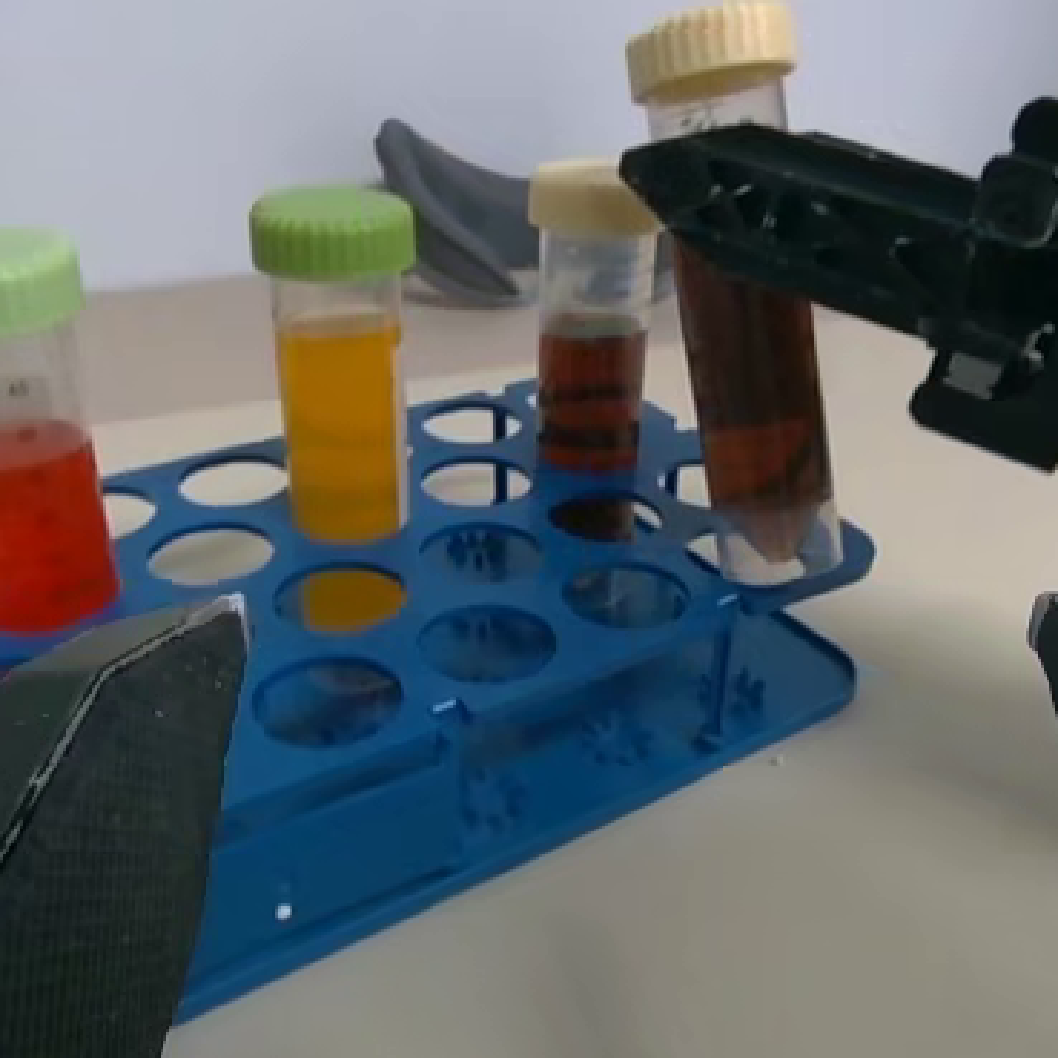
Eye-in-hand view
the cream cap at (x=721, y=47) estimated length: 3 centimeters.
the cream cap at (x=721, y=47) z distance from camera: 21 centimeters.
